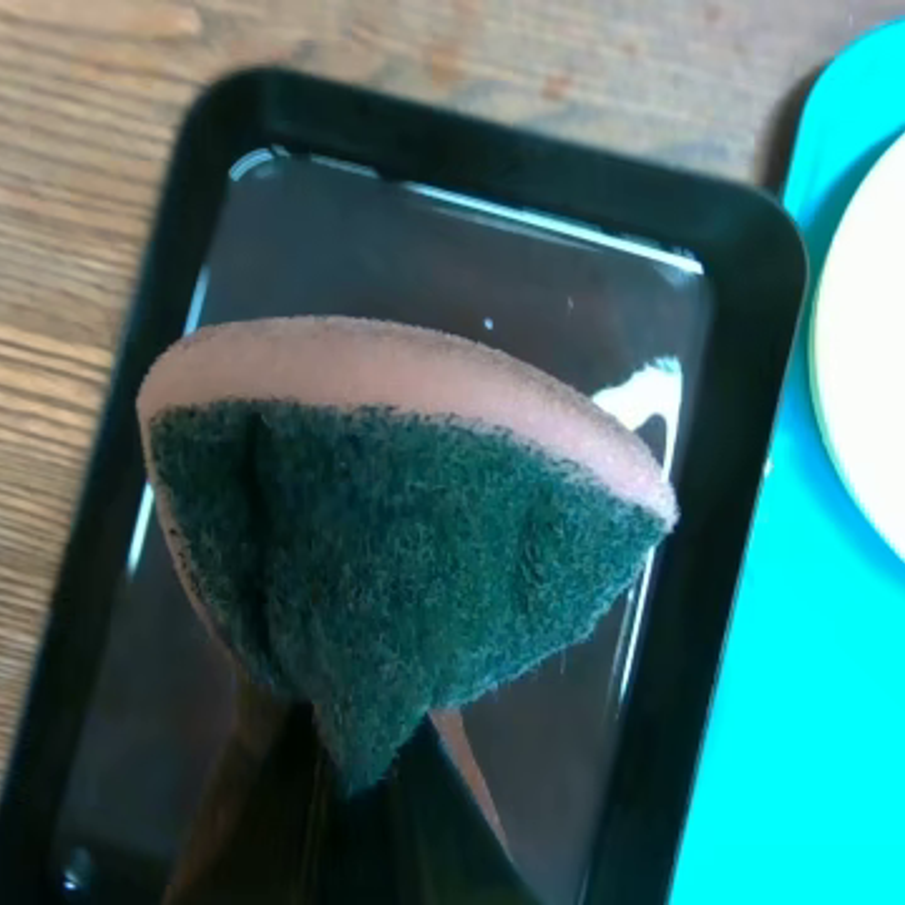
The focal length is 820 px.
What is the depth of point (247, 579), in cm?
8.3
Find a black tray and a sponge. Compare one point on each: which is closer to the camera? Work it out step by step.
Black tray: pixel (405, 187), depth: about 27.5 cm
Sponge: pixel (416, 511), depth: about 7.8 cm
Depths: 7.8 < 27.5
Answer: sponge
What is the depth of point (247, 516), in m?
0.081
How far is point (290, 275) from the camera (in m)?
0.273
